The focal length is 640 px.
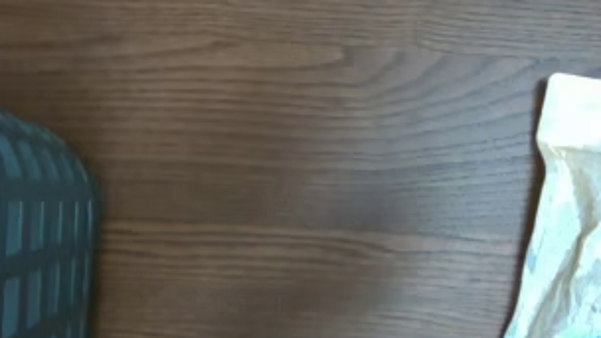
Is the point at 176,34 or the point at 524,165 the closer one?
the point at 524,165

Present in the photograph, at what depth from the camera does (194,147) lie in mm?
443

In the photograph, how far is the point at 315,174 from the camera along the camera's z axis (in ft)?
1.42

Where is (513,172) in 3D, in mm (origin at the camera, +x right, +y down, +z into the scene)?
(143, 3, 416)

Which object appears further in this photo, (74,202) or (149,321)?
(149,321)

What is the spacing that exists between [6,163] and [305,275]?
0.648 ft

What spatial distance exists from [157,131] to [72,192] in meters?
0.08

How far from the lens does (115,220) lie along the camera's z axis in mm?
448

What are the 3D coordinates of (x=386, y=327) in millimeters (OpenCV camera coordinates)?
(58, 105, 424)

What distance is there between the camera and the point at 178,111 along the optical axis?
445mm

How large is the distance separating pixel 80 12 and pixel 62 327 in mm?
206

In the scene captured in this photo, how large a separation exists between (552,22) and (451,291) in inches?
7.70

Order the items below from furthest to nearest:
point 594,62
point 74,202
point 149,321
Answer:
point 149,321, point 594,62, point 74,202

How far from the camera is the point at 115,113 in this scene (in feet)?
1.48

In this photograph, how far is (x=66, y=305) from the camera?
0.38 meters

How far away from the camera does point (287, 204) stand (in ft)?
1.43

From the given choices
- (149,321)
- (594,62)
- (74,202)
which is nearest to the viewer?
(74,202)

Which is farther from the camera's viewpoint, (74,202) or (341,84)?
(341,84)

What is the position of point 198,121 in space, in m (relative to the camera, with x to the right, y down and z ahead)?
(-0.065, -0.031, 0.443)

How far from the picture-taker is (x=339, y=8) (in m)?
0.43

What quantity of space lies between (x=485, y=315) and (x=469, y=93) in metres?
0.15

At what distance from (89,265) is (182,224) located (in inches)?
2.34

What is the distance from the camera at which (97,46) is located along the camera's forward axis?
45.2 centimetres
